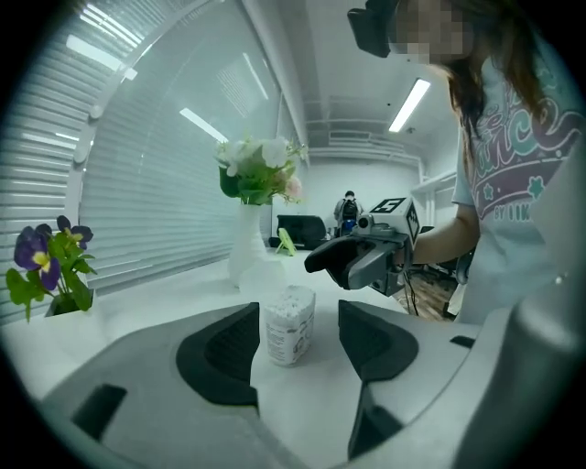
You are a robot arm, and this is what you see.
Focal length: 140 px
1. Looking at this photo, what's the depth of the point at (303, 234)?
85.9 cm
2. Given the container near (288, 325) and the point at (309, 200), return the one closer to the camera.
the container near (288, 325)
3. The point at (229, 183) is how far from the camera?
26.2 cm
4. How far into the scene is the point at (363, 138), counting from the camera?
233.3 cm
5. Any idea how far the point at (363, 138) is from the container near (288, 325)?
334.5 cm
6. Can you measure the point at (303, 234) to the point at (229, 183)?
63.1 cm
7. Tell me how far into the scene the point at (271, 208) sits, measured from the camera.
111.6 cm
